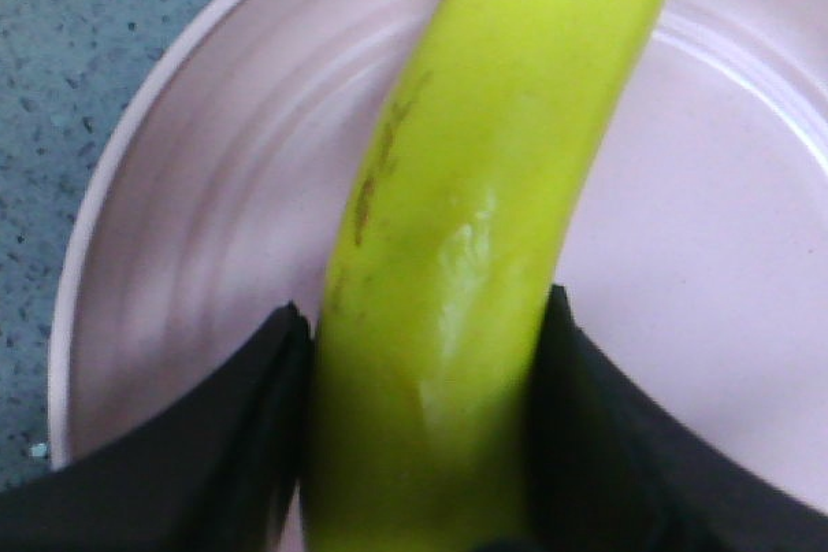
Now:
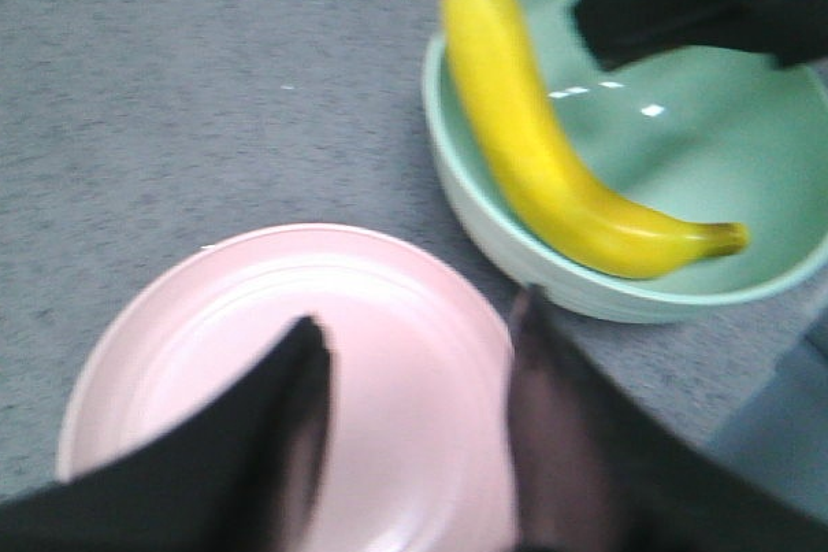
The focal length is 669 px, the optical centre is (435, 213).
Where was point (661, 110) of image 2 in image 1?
out of view
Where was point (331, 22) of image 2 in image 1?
out of view
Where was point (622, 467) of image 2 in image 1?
on the gripper
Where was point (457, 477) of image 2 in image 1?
out of view
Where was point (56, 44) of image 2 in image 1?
out of view
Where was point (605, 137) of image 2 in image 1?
out of view
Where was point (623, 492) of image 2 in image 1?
on the gripper
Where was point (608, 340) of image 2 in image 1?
out of view
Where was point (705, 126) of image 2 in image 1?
out of view
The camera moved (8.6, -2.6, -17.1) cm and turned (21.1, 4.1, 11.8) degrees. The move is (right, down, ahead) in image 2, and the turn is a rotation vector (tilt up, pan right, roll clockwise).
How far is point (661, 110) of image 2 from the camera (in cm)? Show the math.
Match in image 1: out of view, so can't triangulate
Depth by eye: about 39.5 cm
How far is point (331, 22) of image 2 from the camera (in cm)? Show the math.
Match in image 1: out of view, so can't triangulate
Depth by eye: about 44.6 cm
